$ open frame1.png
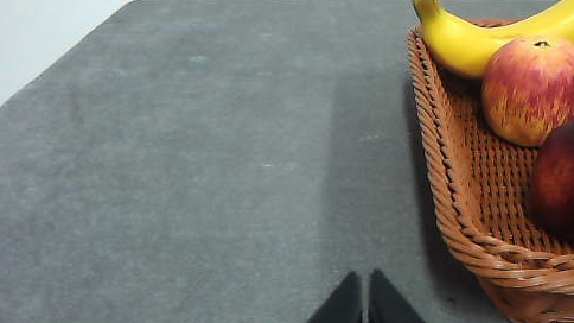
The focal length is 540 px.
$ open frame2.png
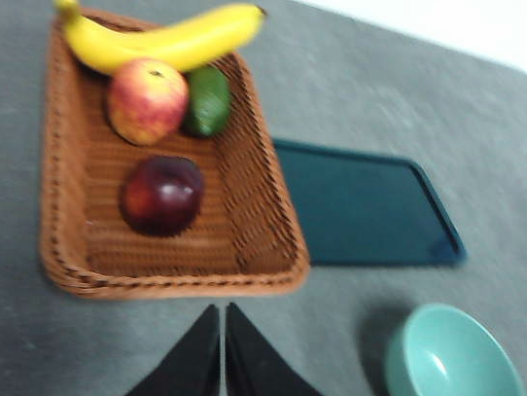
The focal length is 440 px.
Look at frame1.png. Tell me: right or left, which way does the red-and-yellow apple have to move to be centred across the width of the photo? left
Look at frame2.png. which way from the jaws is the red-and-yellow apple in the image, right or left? left
